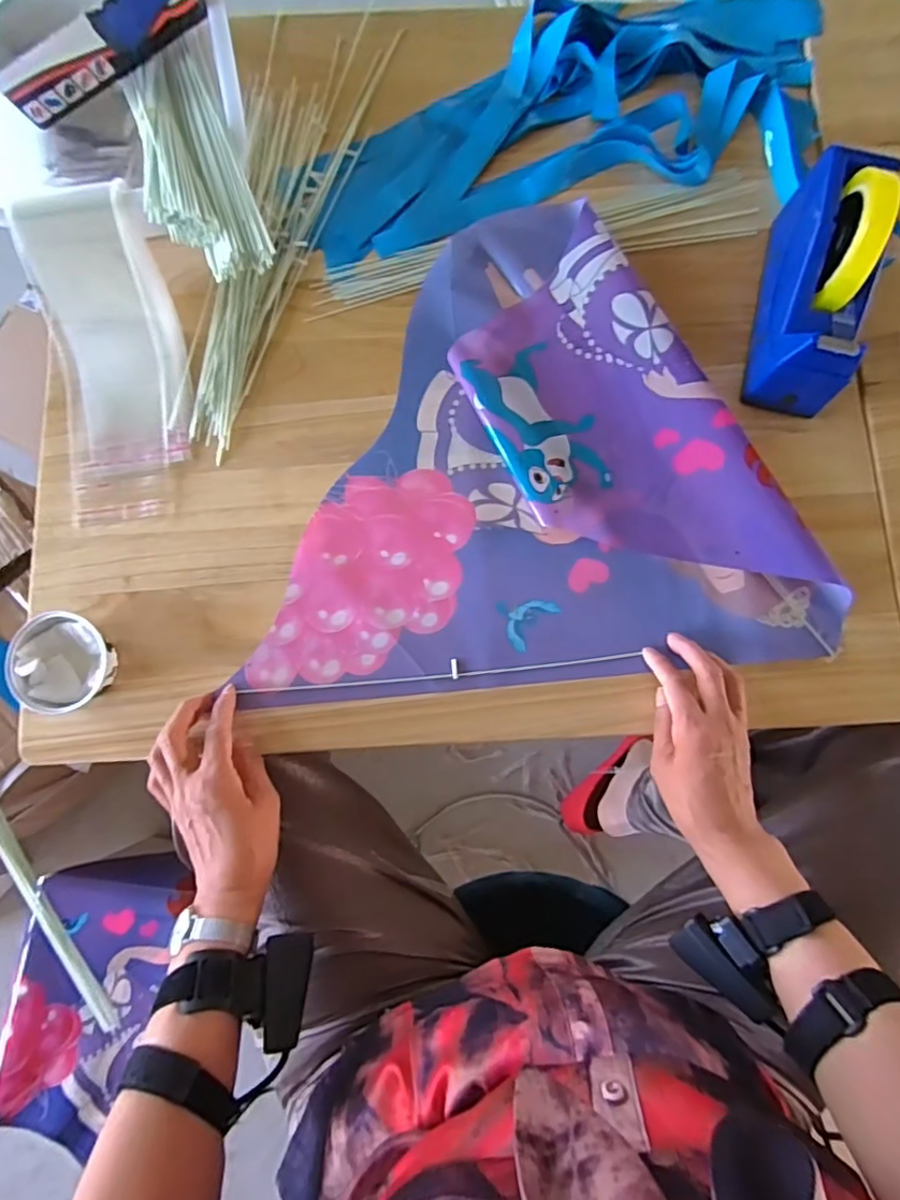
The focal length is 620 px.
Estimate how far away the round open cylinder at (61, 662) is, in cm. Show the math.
Opposite edges: (4, 664), (117, 664)
Real size ≈ 9.5 cm
Size in the image = 117 − 4 = 113 px
Distance from the camera = focal length × real size / size in the image = 620 × 9.5 / 113 = 52.1 cm
